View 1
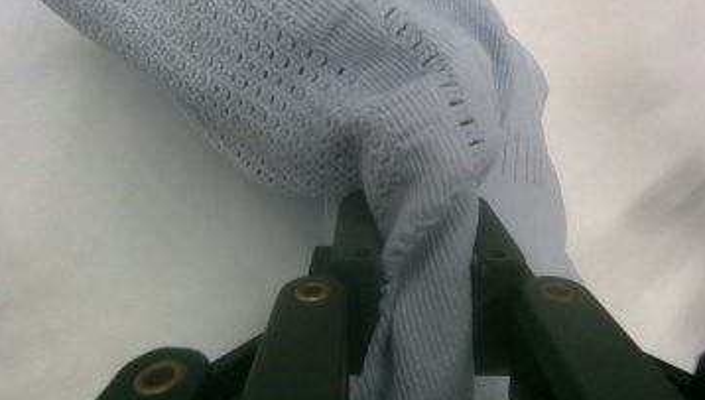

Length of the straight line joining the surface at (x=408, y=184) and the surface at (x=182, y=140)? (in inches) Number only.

4.8

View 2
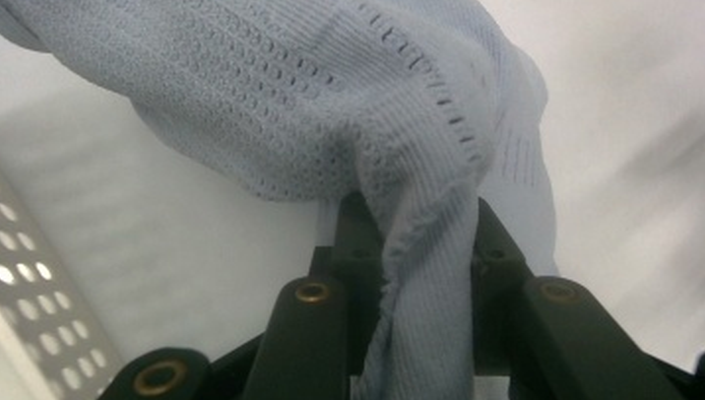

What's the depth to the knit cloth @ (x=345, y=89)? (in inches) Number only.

3.4

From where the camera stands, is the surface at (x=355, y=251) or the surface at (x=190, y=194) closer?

surface at (x=355, y=251)

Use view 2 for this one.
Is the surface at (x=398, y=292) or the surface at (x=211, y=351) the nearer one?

surface at (x=398, y=292)

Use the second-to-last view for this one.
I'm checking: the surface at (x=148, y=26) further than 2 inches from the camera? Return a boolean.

true

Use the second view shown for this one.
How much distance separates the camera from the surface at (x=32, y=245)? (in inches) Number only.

7.3

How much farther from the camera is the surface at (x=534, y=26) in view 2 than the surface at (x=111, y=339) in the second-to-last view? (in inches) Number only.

5.4

